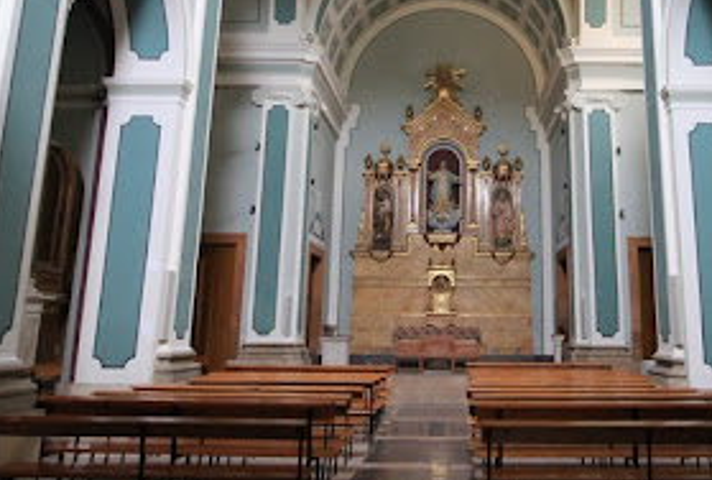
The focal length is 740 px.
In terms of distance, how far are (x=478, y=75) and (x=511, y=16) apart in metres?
1.57

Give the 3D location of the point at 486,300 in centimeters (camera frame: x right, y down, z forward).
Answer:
(266, 115, 1463)

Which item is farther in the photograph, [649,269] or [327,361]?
[327,361]

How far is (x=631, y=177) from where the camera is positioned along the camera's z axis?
10.3m

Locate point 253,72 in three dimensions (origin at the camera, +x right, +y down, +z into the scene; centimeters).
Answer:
(-151, -260, 1130)

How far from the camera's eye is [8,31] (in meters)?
4.02

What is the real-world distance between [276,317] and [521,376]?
16.2 feet

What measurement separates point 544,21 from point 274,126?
5424mm

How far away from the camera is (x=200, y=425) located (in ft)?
11.6

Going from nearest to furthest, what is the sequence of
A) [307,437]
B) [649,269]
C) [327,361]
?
[307,437] → [649,269] → [327,361]

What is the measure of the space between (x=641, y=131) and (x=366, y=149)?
652 centimetres

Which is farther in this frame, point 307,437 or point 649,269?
point 649,269

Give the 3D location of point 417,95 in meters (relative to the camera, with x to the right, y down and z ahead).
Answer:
(1.38, -3.16, 15.66)

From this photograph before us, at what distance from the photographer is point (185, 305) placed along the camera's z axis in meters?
6.56

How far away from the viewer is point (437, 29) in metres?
15.6

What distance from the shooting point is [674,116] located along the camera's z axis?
18.3 ft

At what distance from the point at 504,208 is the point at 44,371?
29.5 feet

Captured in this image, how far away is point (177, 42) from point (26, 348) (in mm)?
2713

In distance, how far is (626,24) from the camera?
10.7 meters

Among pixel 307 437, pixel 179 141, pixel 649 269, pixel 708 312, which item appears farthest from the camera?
pixel 649 269

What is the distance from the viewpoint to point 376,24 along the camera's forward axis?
15149 mm

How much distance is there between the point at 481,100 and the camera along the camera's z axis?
610 inches

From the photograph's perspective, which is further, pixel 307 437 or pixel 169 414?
pixel 169 414
